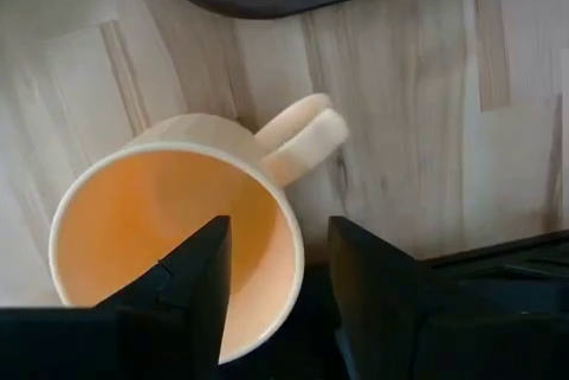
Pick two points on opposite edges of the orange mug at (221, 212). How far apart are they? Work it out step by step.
Physical size ~ 7.1 cm
Endpoints: (87, 171), (300, 237)
Size in pixels = sqrt((300 - 87)**2 + (237 - 171)**2) = 223 px
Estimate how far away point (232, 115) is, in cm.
20.4
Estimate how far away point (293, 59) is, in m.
0.197
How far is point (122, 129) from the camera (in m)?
0.205
